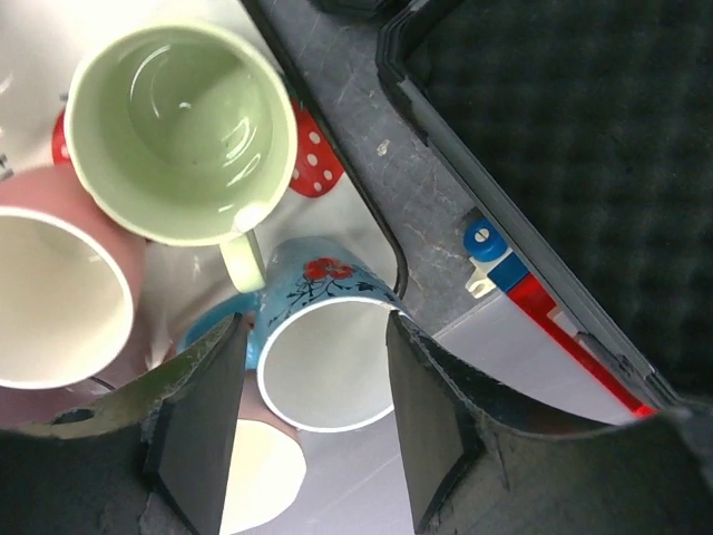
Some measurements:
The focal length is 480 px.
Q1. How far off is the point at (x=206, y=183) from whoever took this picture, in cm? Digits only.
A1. 25.8

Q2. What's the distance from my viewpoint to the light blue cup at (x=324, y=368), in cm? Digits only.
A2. 26.8

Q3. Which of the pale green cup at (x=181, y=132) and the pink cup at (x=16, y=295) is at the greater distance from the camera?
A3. pale green cup

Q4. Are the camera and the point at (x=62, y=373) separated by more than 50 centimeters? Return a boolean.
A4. False

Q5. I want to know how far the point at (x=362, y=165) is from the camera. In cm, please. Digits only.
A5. 30.3

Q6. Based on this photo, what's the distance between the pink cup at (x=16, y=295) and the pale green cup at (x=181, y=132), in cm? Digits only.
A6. 11.8

